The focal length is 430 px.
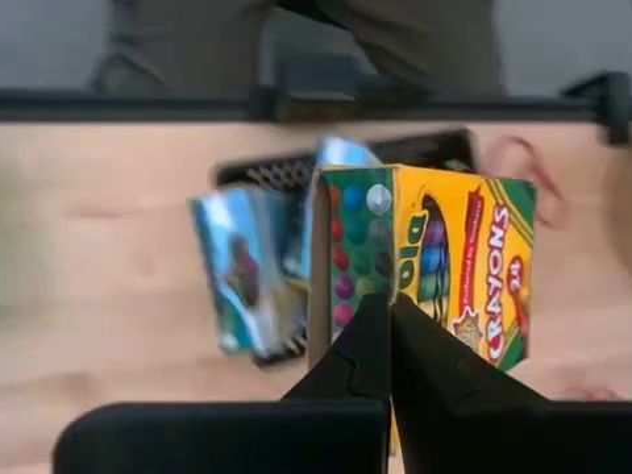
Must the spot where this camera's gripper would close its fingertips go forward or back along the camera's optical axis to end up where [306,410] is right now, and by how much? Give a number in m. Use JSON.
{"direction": "back", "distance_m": 0.072}

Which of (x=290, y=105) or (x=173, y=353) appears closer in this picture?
(x=290, y=105)

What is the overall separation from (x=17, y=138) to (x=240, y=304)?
18.3 cm

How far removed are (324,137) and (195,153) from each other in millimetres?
85

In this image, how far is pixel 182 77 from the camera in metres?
0.287

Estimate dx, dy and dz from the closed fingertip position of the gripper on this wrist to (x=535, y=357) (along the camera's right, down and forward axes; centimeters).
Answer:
(15.3, 7.6, 21.4)

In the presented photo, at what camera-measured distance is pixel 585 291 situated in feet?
1.082

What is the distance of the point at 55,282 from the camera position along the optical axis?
26.9cm

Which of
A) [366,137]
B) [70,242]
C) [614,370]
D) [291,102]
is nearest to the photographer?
[291,102]

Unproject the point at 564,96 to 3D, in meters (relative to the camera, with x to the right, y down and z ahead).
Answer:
(0.202, -0.114, 0.330)

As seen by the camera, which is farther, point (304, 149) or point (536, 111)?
point (536, 111)

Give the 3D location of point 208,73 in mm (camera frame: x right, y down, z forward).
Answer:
(-70, -108, 289)

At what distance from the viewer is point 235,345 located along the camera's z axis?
0.637 feet

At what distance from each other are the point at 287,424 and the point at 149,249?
10.31 inches

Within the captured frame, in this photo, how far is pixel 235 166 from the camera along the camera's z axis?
28.4 centimetres

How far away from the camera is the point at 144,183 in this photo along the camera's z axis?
0.909 feet

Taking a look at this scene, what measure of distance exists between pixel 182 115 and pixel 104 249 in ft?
0.317

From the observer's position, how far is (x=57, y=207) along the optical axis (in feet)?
0.884

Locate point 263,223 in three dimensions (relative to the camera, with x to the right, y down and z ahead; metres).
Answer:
(-0.023, -0.006, 0.195)

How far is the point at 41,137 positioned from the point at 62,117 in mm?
17

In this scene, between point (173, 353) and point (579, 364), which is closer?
point (173, 353)

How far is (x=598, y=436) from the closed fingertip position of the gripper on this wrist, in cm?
7.3

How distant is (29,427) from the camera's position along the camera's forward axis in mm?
267

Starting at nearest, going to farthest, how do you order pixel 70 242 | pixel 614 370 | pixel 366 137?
1. pixel 70 242
2. pixel 366 137
3. pixel 614 370

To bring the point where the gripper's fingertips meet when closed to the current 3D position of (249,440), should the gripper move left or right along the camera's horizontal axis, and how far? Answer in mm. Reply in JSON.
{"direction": "left", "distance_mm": 25}

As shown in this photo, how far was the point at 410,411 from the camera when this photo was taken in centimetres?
7.9

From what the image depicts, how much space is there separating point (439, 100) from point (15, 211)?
0.934 feet
